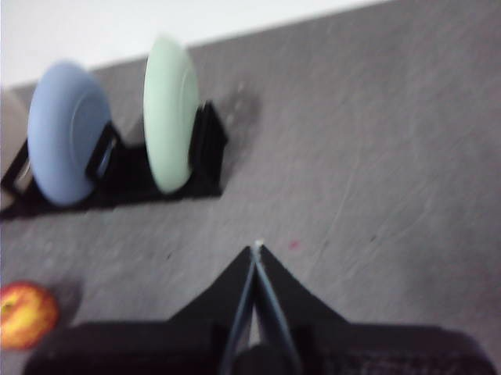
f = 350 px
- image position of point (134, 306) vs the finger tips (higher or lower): lower
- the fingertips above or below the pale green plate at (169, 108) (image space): below
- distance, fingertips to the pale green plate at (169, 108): 10.6 in
